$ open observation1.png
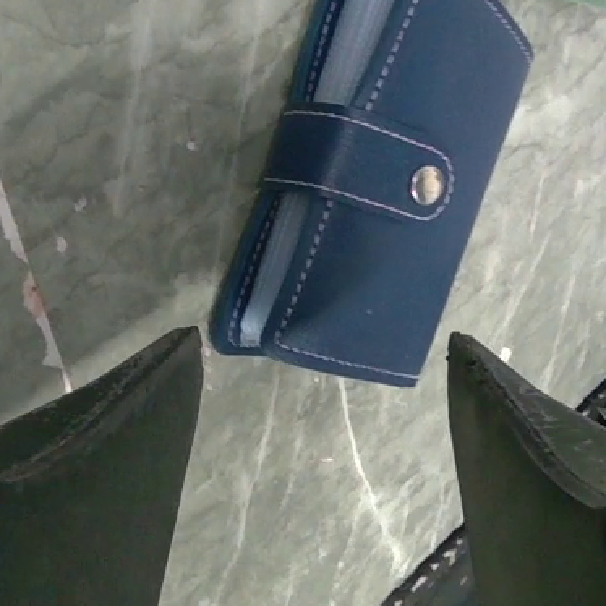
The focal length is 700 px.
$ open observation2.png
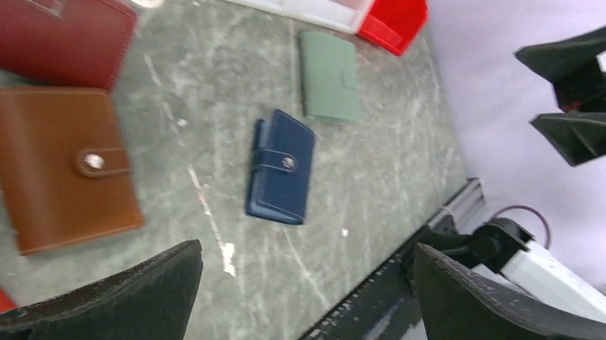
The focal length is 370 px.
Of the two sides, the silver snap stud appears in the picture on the left.
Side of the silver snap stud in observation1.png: right.
